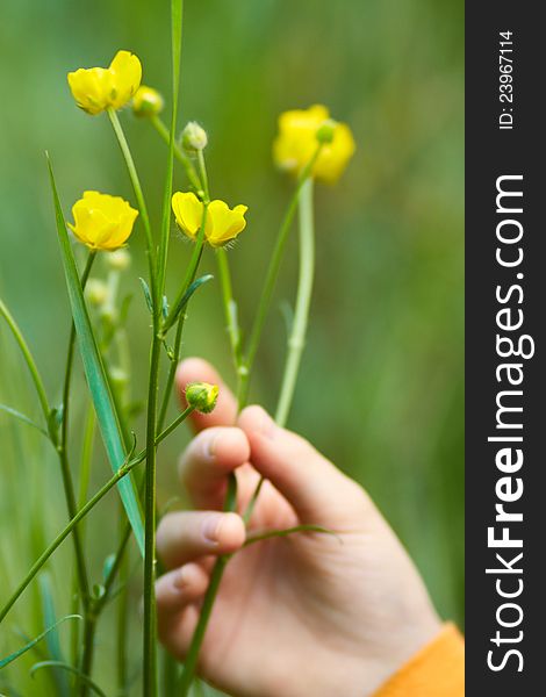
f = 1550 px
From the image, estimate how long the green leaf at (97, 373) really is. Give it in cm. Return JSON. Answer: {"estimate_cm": 9.9}
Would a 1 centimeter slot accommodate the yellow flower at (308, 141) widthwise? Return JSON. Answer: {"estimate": false}
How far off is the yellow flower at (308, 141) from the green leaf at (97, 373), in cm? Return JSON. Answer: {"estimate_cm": 18.1}
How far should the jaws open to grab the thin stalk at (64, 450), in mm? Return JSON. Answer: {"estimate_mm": 3}
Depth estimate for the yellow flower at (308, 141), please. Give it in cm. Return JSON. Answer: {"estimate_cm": 53.1}
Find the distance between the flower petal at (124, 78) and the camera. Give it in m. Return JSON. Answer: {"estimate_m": 0.375}
